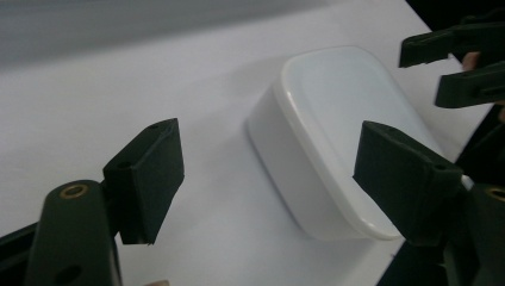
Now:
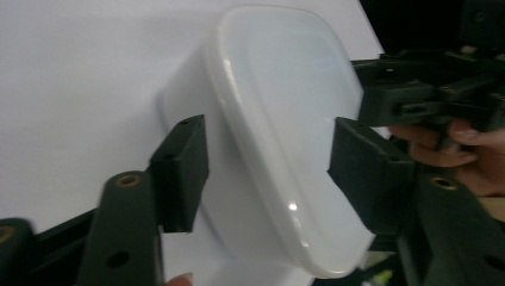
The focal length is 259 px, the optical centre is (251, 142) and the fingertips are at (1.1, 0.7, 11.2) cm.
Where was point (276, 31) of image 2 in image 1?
[324, 66]
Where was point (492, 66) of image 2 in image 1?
out of view
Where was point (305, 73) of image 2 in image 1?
[350, 91]
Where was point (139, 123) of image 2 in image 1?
[232, 144]
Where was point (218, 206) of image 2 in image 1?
[293, 196]
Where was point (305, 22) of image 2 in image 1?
[347, 53]
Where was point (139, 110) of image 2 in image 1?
[232, 135]
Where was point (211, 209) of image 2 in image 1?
[288, 198]
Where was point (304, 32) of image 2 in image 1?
[347, 62]
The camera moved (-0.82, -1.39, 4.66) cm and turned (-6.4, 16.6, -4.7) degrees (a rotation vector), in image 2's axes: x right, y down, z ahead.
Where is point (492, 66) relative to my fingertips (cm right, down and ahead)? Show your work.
Same point in image 1: out of view, so can't triangulate
Estimated depth ~ 15.7 cm
Right of the camera ~ 14.8 cm
Down from the camera ~ -4.7 cm
From the fingertips = (right, down, depth) - fingertips = (14.8, -4.7, 15.7) - (1.1, 0.7, 11.2) = (13.7, -5.4, 4.5) cm
Between the fingers? no
